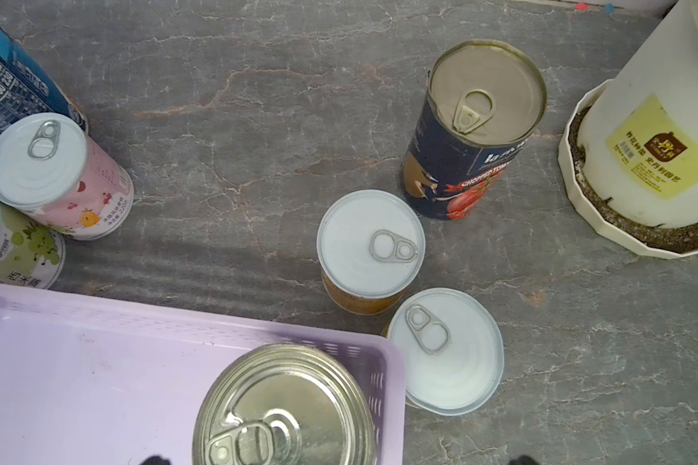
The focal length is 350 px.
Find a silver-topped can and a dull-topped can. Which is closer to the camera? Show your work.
Silver-topped can: pixel (285, 426), depth ≈ 16.7 cm
Dull-topped can: pixel (51, 173), depth ≈ 25.8 cm
Depths: 16.7 < 25.8
Closer to the camera: silver-topped can
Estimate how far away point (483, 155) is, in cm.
22.0
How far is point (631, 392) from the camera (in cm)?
27.6
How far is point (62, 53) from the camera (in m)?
0.359
